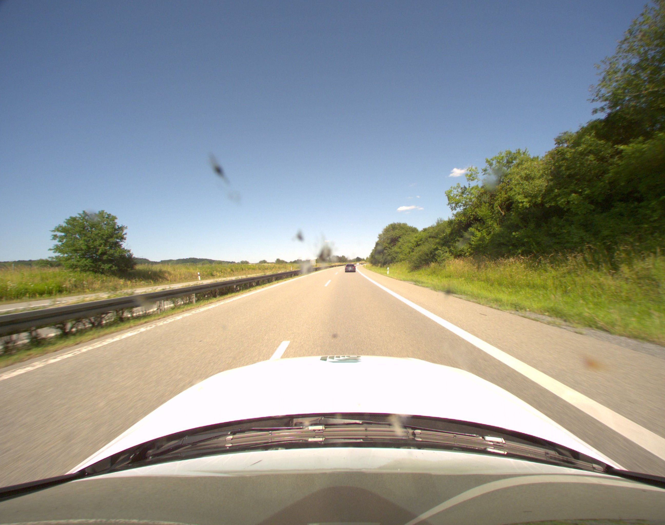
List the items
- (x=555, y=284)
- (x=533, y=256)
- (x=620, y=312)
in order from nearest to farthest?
(x=620, y=312) → (x=555, y=284) → (x=533, y=256)

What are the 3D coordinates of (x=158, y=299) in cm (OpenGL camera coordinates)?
(-554, -117, -773)

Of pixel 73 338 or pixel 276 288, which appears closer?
pixel 73 338

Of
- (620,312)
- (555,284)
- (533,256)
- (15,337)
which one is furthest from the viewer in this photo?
(533,256)

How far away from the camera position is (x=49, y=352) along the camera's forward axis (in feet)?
14.2

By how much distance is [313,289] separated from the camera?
47.0ft

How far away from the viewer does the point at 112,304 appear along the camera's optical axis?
6268 millimetres

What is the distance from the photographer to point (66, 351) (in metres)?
4.42

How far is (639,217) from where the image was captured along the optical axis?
9171mm

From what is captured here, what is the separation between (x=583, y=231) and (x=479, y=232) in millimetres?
9017

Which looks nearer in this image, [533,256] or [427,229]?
[533,256]

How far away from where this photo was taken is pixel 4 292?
16.6 metres

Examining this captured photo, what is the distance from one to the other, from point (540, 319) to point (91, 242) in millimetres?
34405

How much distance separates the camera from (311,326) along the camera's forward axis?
6.00 m

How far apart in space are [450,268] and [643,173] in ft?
40.3

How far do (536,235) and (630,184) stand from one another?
383cm

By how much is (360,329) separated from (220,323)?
364 cm

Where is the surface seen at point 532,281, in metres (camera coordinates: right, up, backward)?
(9.25, -0.93, -11.76)

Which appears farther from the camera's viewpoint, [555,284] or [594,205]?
[594,205]

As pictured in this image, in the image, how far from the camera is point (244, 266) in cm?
5968

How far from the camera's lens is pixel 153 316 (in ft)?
24.0

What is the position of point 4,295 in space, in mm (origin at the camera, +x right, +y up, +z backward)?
(-22044, -2260, -16502)

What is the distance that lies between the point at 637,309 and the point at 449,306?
4910mm
